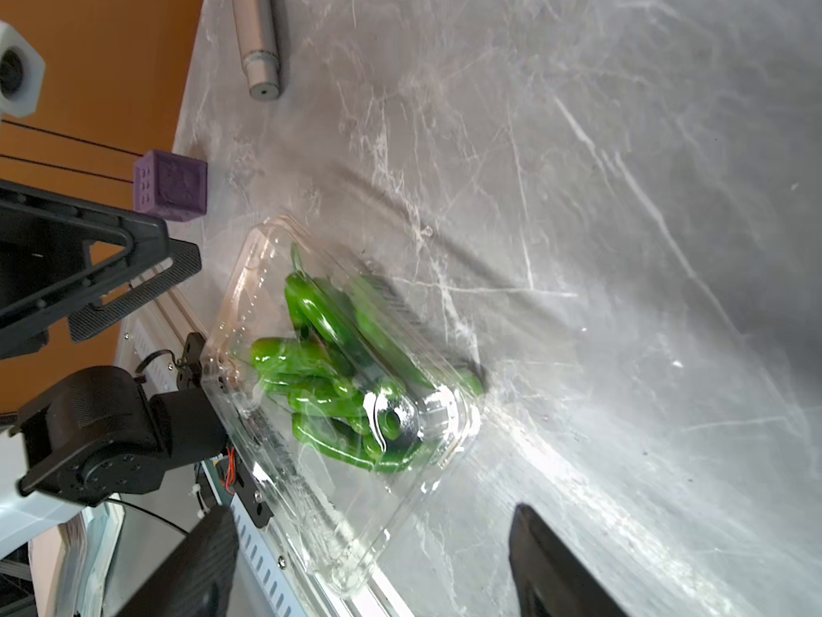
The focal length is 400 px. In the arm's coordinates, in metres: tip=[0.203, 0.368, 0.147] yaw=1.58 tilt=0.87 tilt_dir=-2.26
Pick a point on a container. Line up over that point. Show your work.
Container: at (340, 506)
Where the gripper would land: (561, 423)
Error right in the image ≈ -0.154 m
Error up in the image ≈ -0.081 m
Image right, in the arm's axes = (cos(yaw), sin(yaw)) = (cos(1.58), sin(1.58)) = (-0.009, 1.000)
Image up, in the arm's axes = (-sin(yaw), cos(yaw)) = (-1.000, -0.009)
Move = error right × image right + error up × image up = -0.154 × (-0.009, 1.000) + (-0.081) × (-1.000, -0.009) = (0.082, -0.153) m
New position = tip + move = (0.203, 0.368) + (0.082, -0.153) = (0.285, 0.215) m
Distance to move = √(0.082² + (-0.153)²) = 0.174 m
Already lined up (within 0.02 m)? 0.174 ≥ 0.02, so no
